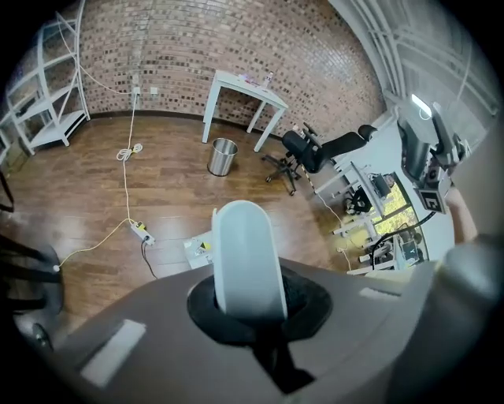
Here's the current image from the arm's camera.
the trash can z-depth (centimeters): 96.8
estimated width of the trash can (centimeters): 20.4
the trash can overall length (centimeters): 37.1
